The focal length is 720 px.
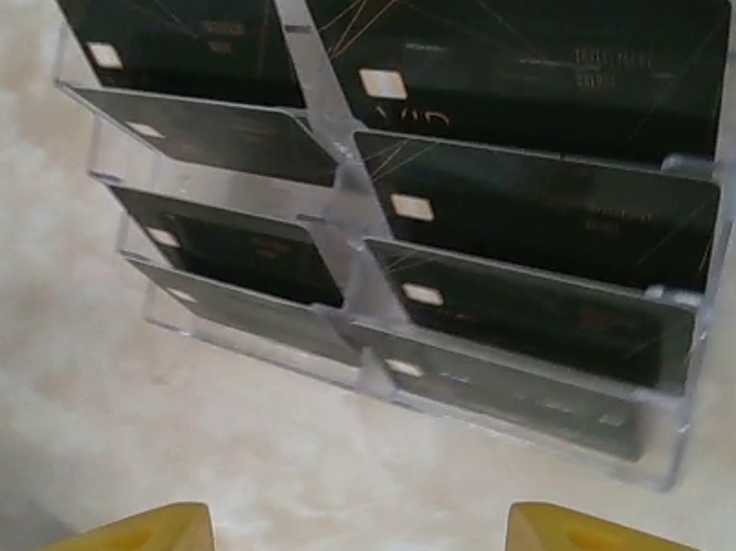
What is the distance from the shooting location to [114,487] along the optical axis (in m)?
0.322

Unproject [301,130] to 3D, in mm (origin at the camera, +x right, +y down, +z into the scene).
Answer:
(-19, -40, 200)

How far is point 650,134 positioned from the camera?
152 mm

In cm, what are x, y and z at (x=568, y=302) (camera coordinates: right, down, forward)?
(5.1, 0.7, 18.3)

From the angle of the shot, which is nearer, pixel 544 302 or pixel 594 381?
pixel 544 302

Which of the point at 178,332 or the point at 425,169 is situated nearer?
the point at 425,169

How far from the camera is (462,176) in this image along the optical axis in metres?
0.176

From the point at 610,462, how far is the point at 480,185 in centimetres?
11.1

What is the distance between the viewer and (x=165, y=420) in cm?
31.3

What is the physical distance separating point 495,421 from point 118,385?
0.580 ft

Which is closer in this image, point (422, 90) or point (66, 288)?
point (422, 90)

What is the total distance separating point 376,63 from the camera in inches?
6.74

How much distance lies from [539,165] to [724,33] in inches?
1.82

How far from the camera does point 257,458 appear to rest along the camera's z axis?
0.954 feet

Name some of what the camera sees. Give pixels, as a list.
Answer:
- clear plastic rack (685, 423)

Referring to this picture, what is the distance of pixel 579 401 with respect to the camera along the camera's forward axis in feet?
0.667

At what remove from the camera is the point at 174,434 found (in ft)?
1.019

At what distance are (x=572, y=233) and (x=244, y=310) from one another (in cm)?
13.0
